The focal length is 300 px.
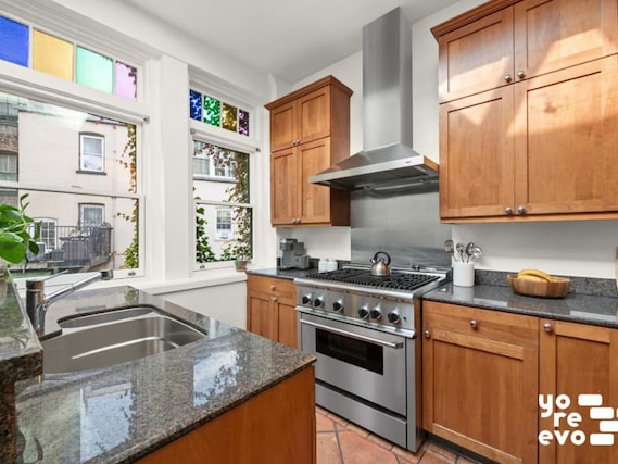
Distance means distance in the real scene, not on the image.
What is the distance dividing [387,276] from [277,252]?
60.2 inches

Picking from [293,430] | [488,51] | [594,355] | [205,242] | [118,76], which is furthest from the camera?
[205,242]

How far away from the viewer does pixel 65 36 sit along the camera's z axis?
7.16ft

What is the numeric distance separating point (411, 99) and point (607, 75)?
3.87ft

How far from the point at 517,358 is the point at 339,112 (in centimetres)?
229

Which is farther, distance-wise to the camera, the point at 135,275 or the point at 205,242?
the point at 205,242

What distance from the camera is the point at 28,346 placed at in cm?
42

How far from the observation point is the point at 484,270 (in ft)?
6.85

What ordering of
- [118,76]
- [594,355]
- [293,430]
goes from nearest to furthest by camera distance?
1. [293,430]
2. [594,355]
3. [118,76]

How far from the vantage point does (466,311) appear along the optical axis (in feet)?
5.26

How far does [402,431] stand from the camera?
5.72 feet

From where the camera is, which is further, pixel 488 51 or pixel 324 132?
pixel 324 132

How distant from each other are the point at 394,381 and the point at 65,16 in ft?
10.7

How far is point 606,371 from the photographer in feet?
4.11

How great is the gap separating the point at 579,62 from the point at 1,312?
95.9 inches

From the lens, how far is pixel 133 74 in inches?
99.2

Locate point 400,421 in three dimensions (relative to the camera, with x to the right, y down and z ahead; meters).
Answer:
(0.55, 1.13, 1.76)

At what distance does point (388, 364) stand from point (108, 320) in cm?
153

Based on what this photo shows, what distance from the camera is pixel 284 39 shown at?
8.83 ft

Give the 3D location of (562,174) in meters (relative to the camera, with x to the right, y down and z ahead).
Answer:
(1.34, -0.30, 1.53)

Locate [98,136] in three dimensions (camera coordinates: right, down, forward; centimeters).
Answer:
(-163, -74, 234)

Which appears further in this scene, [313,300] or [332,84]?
[332,84]

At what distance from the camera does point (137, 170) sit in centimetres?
253
